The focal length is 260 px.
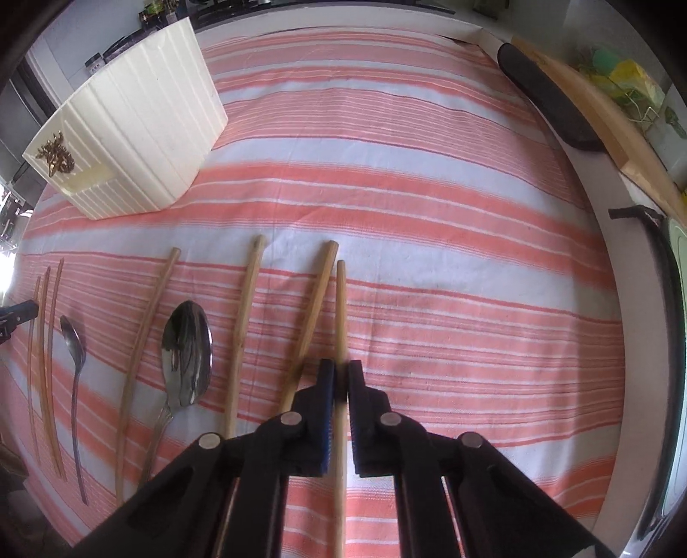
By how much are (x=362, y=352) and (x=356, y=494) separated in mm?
76

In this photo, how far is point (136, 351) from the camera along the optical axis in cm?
13.4

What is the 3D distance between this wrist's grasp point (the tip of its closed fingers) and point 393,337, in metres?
0.031

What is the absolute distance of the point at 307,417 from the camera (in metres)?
0.074

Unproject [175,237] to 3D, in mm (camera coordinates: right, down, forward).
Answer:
(-115, -42, 158)

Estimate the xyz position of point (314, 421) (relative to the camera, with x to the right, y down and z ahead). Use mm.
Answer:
(-7, 37, 72)

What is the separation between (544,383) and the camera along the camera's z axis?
11.7 centimetres

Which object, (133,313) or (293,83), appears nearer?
(133,313)

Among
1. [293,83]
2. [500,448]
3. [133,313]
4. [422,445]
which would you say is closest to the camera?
[422,445]

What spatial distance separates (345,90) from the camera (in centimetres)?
19.5

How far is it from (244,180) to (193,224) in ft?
0.155

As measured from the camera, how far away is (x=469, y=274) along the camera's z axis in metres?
0.139

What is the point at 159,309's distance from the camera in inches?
5.61

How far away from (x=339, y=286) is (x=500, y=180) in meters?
0.150

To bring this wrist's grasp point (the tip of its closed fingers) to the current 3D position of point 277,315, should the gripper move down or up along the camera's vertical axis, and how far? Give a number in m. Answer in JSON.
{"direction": "up", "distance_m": 0.026}

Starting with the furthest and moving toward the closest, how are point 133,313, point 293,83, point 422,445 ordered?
1. point 293,83
2. point 133,313
3. point 422,445

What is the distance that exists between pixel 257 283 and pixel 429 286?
0.095m

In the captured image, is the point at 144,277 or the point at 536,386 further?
the point at 144,277

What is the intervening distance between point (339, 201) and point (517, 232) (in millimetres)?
123

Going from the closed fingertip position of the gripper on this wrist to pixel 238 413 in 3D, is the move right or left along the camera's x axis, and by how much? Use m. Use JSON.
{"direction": "left", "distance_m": 0.054}

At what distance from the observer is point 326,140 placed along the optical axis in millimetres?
172

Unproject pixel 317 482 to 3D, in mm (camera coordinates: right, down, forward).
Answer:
(-11, 94, 109)

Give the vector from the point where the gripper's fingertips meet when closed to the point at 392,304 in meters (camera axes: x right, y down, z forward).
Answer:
(0.027, -0.032, 0.007)

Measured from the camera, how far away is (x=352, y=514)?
0.102 metres

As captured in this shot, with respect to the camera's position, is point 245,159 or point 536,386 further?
point 245,159

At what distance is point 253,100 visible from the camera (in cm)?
20.4

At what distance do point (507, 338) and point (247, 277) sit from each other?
0.153 meters
